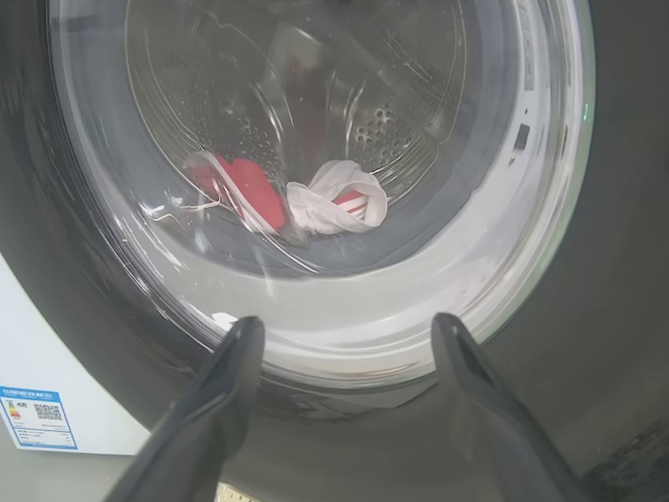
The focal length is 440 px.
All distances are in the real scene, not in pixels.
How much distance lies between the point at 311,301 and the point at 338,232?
7.5cm

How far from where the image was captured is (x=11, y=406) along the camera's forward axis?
0.489 metres

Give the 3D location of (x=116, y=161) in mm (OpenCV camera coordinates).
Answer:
(-183, -75, 368)

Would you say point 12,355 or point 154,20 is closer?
point 154,20

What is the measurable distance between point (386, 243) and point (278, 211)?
0.376 ft

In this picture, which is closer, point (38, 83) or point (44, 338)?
point (38, 83)

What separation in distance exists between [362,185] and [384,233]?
5.7 centimetres

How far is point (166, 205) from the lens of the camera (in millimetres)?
403

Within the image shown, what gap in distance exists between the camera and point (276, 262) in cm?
42.1

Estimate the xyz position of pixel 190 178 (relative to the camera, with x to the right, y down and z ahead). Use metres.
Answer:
(-0.138, -0.069, 0.421)

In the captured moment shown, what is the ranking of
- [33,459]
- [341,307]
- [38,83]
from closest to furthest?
[38,83], [341,307], [33,459]

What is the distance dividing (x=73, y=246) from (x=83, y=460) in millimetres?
356

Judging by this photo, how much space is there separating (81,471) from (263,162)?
17.57 inches

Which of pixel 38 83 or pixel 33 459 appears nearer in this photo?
pixel 38 83

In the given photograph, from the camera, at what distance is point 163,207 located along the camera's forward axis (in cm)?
40.2

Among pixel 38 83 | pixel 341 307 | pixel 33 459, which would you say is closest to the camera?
pixel 38 83

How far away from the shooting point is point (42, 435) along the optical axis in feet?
1.694

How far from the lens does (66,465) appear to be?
53.7cm

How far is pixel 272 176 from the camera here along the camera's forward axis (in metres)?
0.444

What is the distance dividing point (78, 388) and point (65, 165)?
0.268m

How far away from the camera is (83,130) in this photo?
1.111 ft

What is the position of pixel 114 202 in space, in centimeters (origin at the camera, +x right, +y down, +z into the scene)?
(-18.3, -4.0, 36.6)

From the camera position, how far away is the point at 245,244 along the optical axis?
1.396 ft
